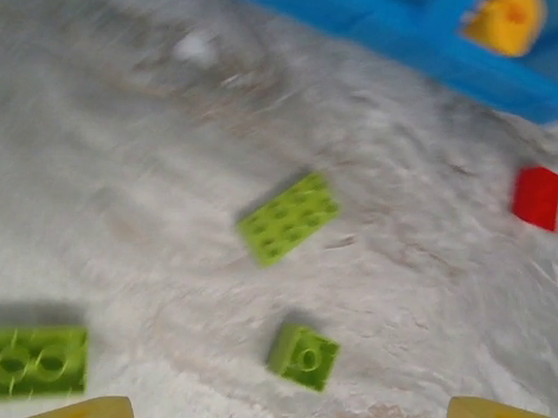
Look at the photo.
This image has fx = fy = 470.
Question: Suppose a hand passes sideways just in front of the lens, blocking the red brick at (538, 195) later than the long brick at (6, 365). From which side, right or left, did it enter?
Answer: left

Question: Assuming the red brick at (538, 195) and the long brick at (6, 365) were identical in real size, which would cover more pixels, the long brick at (6, 365) or the red brick at (538, 195)?
Answer: the long brick

Question: If only the right half of the picture were blacked out, would the long brick at (6, 365) be mostly blacked out too?
Answer: no

Question: Would a gripper entering from the right border of the photo reach the red brick at (538, 195) sooner than one entering from the left border?
Answer: yes

Question: Would the lens need a longer focus distance for the long brick at (6, 365) than for the red brick at (538, 195)?
Answer: no

